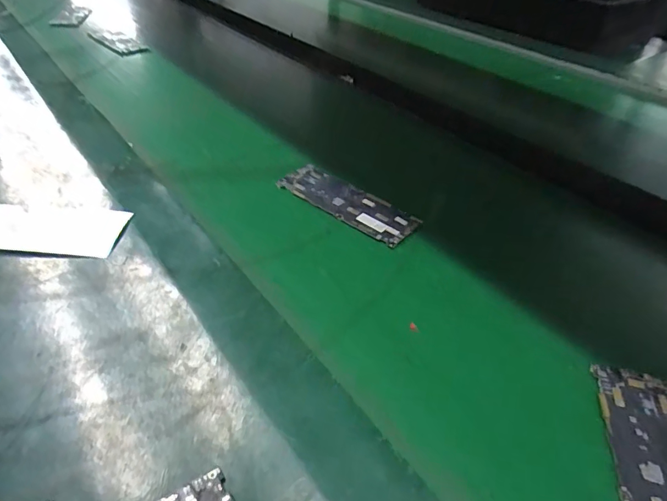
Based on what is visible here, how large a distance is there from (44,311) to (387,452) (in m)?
0.241

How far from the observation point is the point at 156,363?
0.904 feet

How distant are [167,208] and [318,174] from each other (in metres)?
0.133

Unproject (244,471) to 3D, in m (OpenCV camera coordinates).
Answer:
(-0.041, 0.103, 0.198)

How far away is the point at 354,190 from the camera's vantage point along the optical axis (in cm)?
36.9

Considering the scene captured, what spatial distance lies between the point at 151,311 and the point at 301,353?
10.8 centimetres

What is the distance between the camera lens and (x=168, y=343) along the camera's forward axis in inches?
10.80

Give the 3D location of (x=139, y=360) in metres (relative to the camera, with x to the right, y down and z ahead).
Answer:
(-0.126, 0.071, 0.277)

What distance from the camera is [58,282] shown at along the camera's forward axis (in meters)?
0.287

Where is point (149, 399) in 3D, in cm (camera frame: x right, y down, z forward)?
(-11.8, 9.6, 27.3)

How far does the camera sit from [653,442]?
0.211 meters

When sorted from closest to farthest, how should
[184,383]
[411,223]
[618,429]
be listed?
[618,429] < [184,383] < [411,223]

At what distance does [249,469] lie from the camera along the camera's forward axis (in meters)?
0.198

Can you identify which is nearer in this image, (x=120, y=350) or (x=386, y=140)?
(x=120, y=350)

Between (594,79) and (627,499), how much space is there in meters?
0.644

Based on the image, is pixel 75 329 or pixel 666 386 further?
pixel 75 329

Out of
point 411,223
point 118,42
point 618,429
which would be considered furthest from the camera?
point 118,42

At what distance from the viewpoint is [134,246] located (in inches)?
11.69

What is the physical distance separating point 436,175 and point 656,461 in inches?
20.21

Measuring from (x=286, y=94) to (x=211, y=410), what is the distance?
0.582 m

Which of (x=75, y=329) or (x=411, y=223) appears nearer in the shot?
(x=75, y=329)

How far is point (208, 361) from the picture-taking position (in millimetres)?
266

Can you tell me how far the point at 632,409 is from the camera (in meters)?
0.224
